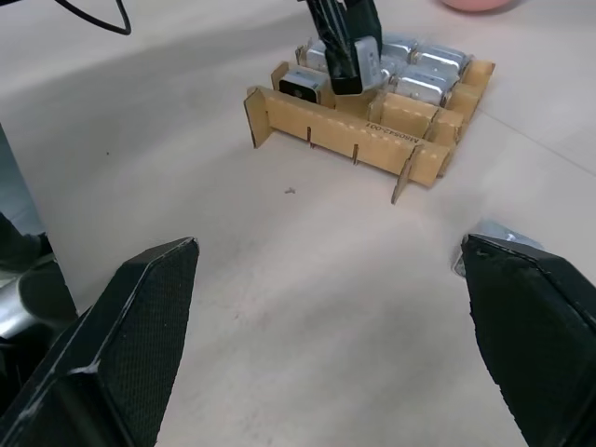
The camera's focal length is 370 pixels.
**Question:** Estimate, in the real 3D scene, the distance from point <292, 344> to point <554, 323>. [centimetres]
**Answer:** Estimated: 18.3 cm.

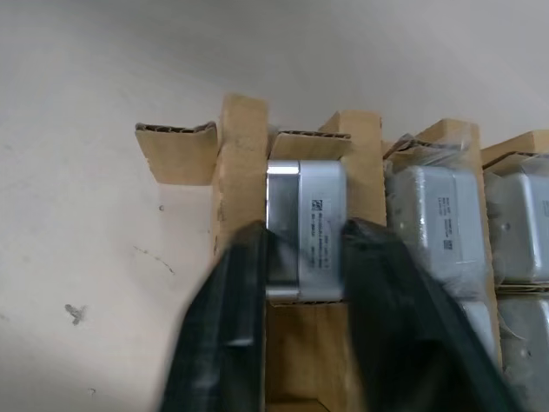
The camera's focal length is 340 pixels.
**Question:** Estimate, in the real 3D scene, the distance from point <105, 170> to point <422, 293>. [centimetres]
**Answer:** Estimated: 12.5 cm.

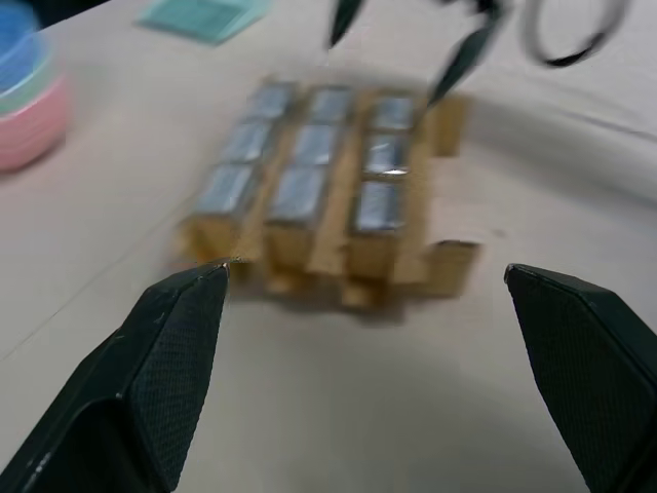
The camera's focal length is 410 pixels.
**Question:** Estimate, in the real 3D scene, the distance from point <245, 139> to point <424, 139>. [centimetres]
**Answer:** Estimated: 11.9 cm.

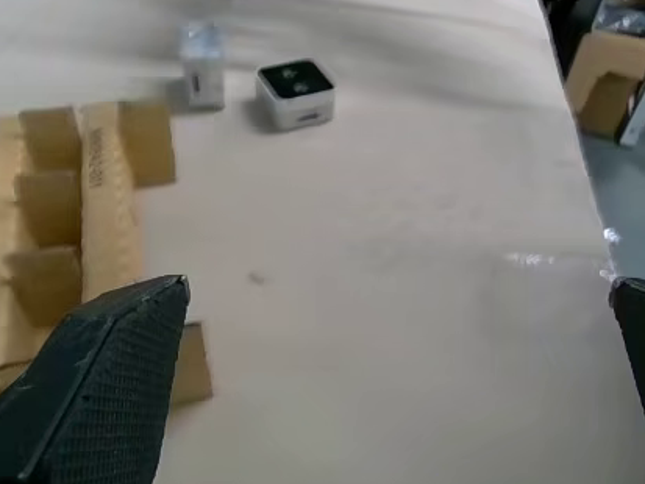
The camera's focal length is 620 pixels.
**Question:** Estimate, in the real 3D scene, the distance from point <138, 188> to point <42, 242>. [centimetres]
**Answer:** Estimated: 6.1 cm.

